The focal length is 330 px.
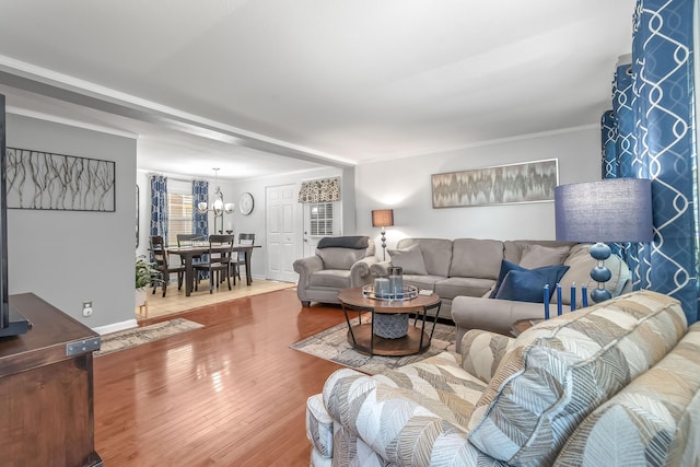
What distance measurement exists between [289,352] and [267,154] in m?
3.35

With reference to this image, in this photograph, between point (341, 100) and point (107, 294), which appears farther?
point (107, 294)

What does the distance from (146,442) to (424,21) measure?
2807 millimetres

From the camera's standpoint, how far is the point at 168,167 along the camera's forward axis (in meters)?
6.24

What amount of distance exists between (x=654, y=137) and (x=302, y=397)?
7.82 feet

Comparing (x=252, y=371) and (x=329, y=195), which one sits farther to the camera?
(x=329, y=195)

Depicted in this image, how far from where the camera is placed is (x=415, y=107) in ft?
10.9

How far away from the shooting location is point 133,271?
12.9 feet

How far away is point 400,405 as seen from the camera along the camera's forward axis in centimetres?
96

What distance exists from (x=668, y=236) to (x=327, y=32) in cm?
204

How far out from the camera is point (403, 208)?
5.35 metres

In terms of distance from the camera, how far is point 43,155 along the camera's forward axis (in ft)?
10.8

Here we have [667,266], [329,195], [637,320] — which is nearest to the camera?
[637,320]

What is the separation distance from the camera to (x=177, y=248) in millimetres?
5930

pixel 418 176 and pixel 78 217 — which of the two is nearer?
pixel 78 217

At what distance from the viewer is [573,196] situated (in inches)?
60.0

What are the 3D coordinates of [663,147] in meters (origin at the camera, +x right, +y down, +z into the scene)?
(1.36, -0.38, 1.45)

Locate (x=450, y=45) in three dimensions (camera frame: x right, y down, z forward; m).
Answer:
(0.66, -1.24, 2.20)

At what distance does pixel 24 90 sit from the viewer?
2.47 metres

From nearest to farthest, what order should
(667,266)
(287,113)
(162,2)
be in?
1. (667,266)
2. (162,2)
3. (287,113)

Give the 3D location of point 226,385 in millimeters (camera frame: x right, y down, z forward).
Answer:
(-889, 1098, 2404)

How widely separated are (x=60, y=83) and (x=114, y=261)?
6.56 feet

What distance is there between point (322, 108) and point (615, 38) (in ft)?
7.51
